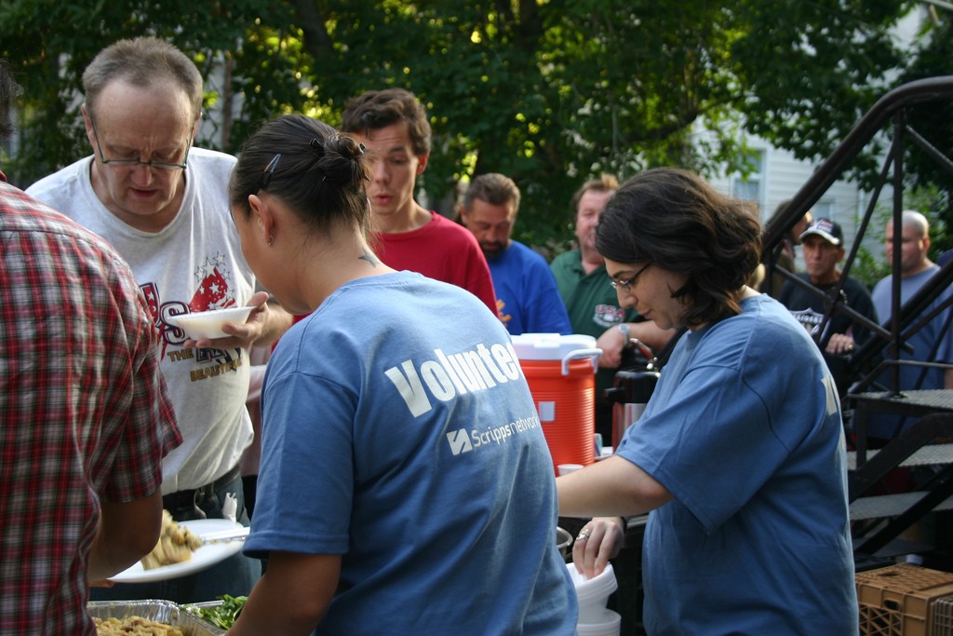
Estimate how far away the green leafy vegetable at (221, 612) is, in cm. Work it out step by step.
Endpoints: (186, 607), (243, 607)
True size: about 13.5 cm
Size in pixels = 243 - 186 = 57 px
Focal length: about 960 px
Distance from the camera = focal length * true size / size in pixels = 960 * 13.5 / 57 = 227.4 cm
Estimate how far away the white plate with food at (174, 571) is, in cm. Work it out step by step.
Endpoints: (112, 582), (248, 527)
True size: about 37.0 cm
Size in pixels = sqrt((248 - 112)^2 + (582 - 527)^2) = 147 px
Distance from the camera = focal length * true size / size in pixels = 960 * 37.0 / 147 = 241.6 cm
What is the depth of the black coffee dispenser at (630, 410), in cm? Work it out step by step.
Endpoints: (655, 366), (611, 446)
True size: about 31.2 cm
Size in pixels = sqrt((655 - 611)^2 + (446 - 366)^2) = 91 px
Distance from the camera = focal length * true size / size in pixels = 960 * 31.2 / 91 = 329.1 cm
